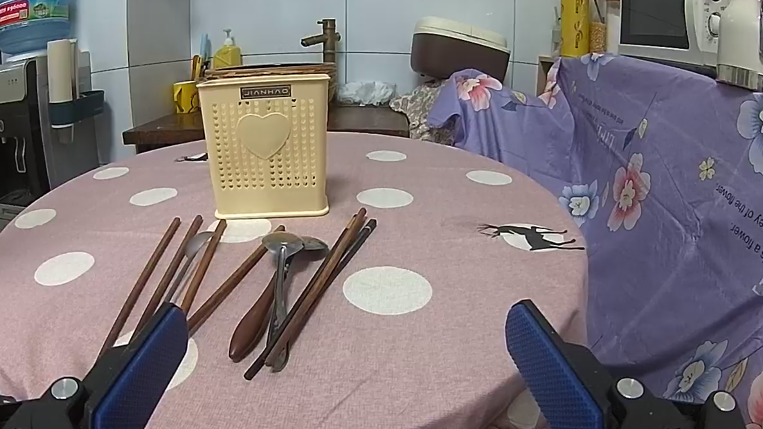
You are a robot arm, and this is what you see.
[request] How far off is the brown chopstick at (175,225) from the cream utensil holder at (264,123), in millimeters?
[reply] 152 mm
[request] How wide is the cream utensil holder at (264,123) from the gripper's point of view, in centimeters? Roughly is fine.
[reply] 13 cm
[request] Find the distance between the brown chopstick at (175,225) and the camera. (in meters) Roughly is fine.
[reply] 0.41 m
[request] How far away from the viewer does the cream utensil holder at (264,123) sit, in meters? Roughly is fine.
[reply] 0.40 m
